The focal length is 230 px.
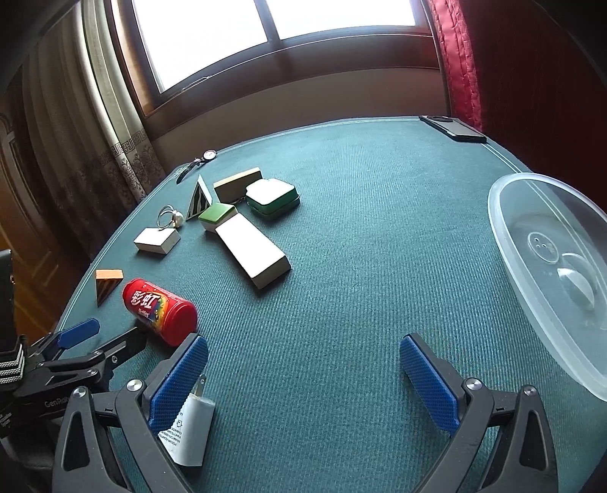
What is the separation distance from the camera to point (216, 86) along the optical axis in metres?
0.538

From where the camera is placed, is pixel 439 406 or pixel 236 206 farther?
pixel 236 206

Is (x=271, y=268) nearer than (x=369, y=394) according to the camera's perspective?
No

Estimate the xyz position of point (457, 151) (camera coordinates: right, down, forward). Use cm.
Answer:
(22.4, -17.0, 26.0)

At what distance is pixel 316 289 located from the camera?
0.519ft

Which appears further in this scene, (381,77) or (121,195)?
(121,195)

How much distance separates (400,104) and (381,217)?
56.1 centimetres

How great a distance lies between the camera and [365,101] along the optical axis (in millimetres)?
523

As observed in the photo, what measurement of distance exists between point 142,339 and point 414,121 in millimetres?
567

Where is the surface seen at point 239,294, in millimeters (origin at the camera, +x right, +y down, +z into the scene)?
(-49, 21, 172)

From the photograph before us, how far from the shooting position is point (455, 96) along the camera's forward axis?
0.363 m

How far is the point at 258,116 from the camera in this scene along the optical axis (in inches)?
23.84

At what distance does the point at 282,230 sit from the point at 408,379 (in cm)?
16.0

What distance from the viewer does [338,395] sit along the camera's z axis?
108mm

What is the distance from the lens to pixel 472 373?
0.093m

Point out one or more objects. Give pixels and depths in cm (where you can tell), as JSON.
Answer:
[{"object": "white plug", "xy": [190, 429], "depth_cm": 9.1}, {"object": "clear lid", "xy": [550, 273]}, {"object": "can", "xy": [159, 317], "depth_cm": 13.8}, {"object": "phone", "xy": [453, 129], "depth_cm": 30.5}]

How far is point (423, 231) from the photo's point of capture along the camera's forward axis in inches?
6.68

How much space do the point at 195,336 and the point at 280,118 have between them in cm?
69.7
